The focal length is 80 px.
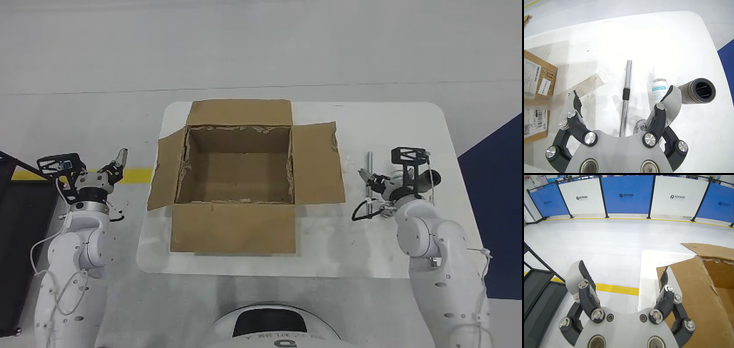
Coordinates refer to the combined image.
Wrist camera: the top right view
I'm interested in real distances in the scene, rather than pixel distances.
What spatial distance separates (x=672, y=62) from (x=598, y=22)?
32.6cm

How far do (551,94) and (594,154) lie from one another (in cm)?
30.1

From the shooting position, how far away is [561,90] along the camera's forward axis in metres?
0.250

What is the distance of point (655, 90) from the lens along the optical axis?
211 mm

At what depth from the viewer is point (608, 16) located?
122.3cm

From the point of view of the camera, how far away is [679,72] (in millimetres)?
251

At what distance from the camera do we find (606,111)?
232 millimetres

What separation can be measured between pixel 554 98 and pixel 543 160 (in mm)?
185

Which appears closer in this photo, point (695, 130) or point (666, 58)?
point (695, 130)

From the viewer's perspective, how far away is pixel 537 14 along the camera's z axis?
1.385 meters

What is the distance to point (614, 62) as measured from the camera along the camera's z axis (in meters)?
0.267

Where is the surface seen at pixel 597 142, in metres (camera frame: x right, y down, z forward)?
(-0.022, 0.040, 0.057)

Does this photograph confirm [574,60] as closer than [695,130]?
No

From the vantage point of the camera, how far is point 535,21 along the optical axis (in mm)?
1328

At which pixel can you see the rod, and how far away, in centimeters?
(628, 75), 25.4 centimeters

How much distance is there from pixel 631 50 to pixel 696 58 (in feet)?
0.699

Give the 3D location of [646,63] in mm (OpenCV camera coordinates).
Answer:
(52, -72, 262)

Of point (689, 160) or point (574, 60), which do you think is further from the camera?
point (574, 60)
